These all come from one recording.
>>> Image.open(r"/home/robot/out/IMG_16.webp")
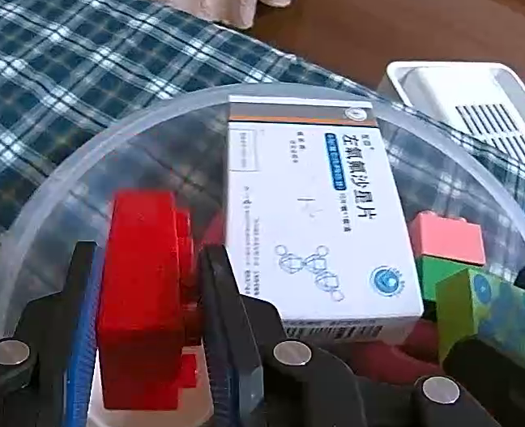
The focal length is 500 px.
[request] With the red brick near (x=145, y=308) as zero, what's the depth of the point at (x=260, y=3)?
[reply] 1410 mm
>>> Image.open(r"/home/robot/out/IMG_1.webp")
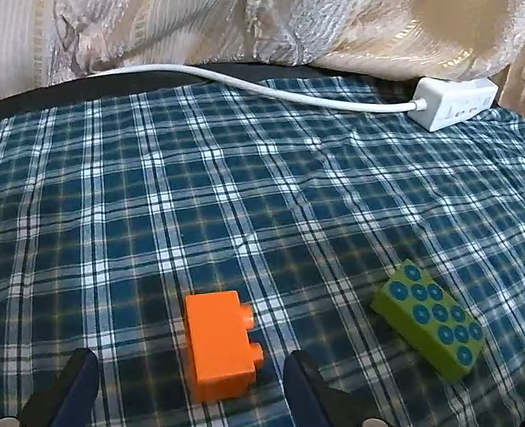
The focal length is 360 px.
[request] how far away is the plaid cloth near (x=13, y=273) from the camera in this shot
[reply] 145 mm
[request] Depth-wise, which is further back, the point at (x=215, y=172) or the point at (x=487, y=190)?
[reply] The point at (x=487, y=190)
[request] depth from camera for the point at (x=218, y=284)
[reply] 162 mm
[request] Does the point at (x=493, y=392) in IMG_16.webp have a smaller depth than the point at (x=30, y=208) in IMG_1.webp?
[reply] Yes
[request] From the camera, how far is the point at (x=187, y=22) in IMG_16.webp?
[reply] 278 mm
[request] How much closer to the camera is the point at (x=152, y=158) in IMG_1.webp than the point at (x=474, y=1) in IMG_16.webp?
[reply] 1696 mm
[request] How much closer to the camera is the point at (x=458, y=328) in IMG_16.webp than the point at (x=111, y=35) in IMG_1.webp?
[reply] 121 mm
